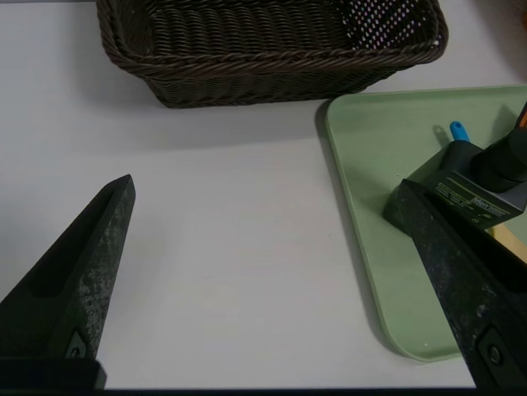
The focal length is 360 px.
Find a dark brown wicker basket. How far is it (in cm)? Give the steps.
Pixel: (290, 62)
Opposite edges: (107, 53), (442, 53)
Span in pixels = 442 - 107 = 335 px
Real span: about 27.6 cm
Distance from the camera = focal length * real span / span in pixels = 360 * 27.6 / 335 = 29.7 cm
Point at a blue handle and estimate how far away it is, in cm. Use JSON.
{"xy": [459, 131], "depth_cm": 36.8}
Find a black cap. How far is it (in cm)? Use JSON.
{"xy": [522, 154], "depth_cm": 21.8}
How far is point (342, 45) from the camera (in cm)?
41.4
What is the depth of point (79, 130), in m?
0.35
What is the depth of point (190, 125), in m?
0.37
